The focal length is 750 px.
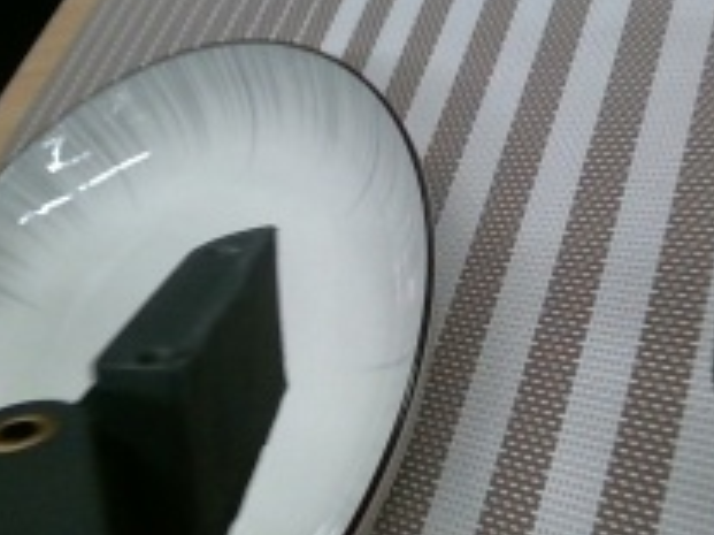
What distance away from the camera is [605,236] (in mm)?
163

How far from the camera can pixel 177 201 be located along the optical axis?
23.6 centimetres

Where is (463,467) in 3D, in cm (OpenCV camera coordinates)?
(2.3, 4.1, 15.6)

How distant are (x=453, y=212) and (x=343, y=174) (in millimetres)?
32

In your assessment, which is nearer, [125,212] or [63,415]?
[63,415]

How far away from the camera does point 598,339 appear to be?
6.02 inches

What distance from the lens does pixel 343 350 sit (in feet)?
0.61

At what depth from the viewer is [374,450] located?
0.17 m

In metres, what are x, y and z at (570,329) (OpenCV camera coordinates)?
(0.046, 0.013, 0.157)

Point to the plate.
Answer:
[139, 274]

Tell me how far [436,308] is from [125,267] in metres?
0.11

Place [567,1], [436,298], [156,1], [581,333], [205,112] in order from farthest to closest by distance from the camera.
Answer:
[156,1] > [205,112] > [567,1] > [436,298] > [581,333]

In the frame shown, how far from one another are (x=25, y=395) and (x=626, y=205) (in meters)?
0.18

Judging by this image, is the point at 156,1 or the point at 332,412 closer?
the point at 332,412

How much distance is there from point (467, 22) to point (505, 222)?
0.238 ft

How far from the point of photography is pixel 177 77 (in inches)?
8.99

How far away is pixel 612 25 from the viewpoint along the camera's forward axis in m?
0.19

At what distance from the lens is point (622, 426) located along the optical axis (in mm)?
143
